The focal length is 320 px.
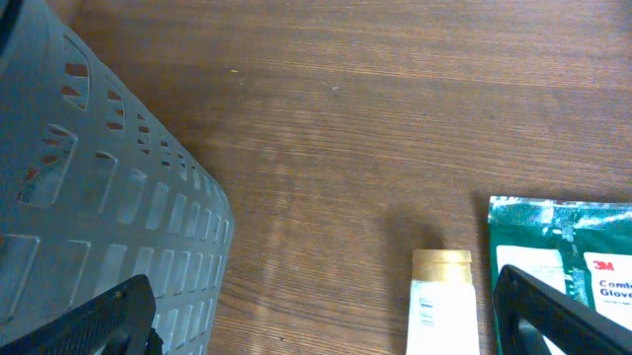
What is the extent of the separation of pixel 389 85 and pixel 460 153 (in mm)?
109

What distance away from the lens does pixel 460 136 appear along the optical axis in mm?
334

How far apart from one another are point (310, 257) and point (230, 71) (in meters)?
0.250

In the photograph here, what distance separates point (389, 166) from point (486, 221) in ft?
0.348

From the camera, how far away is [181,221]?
209 millimetres

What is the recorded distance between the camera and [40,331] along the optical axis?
6.3 cm

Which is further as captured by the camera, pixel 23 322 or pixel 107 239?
pixel 107 239

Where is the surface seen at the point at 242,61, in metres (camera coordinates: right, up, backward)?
(-0.094, 0.147, -0.402)

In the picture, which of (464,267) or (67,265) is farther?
(464,267)

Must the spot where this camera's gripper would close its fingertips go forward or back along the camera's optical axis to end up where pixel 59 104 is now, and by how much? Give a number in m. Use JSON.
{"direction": "forward", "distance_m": 0.020}

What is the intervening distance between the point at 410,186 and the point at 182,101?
291mm

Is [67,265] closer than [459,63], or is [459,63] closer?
[67,265]

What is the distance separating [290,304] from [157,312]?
143 millimetres

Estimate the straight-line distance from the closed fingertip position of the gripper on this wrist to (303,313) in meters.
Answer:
0.230

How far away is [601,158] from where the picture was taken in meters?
0.307

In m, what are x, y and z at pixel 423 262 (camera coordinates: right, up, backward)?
(0.087, -0.070, -0.262)

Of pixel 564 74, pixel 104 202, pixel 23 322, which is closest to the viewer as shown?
pixel 23 322

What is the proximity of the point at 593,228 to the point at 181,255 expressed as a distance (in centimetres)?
33.9

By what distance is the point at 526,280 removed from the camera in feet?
0.255

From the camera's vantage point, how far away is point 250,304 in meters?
0.313

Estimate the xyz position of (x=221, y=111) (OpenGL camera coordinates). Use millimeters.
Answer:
(-115, 80, -385)

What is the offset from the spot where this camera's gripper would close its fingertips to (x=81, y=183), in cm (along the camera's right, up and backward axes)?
(-9.3, 3.1, -3.1)

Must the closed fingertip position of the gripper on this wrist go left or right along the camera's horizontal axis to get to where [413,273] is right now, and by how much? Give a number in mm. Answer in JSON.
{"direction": "right", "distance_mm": 82}

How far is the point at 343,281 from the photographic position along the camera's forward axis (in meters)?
0.308

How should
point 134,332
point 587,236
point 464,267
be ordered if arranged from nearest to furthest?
1. point 134,332
2. point 464,267
3. point 587,236

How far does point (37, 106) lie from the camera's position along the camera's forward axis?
0.107 meters

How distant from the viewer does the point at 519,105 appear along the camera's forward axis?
0.334 m
